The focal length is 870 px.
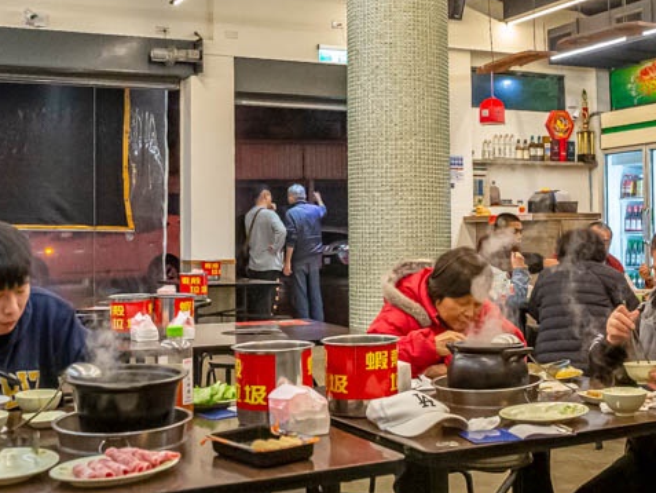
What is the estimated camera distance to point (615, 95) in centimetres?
1249

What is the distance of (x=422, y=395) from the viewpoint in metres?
2.29

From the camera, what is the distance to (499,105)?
10296 millimetres

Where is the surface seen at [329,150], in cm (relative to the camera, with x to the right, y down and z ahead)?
(3, -120, 1085)

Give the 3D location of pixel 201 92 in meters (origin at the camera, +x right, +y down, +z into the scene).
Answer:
(-1.41, -1.73, 9.79)

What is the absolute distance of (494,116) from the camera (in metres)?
10.1

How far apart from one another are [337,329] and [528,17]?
7.30 meters

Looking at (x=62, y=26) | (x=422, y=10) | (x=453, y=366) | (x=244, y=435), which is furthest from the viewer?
(x=62, y=26)

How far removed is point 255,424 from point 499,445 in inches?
24.5

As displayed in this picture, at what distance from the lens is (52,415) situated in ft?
7.83

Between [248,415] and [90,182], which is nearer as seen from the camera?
[248,415]

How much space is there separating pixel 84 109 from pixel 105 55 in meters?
0.74

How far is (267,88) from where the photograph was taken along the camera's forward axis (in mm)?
10034

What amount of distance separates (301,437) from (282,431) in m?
0.05

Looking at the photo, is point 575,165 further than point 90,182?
Yes

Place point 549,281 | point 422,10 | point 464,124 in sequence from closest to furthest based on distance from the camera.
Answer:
point 549,281 → point 422,10 → point 464,124

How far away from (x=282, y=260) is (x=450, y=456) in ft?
26.6

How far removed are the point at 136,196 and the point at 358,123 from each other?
443cm

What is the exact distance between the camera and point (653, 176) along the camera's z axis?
1159cm

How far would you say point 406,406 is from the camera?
7.26ft

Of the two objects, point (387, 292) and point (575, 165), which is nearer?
point (387, 292)

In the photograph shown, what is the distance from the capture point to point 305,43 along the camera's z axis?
1025cm

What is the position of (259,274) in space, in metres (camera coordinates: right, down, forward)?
(-0.77, 0.31, 10.03)
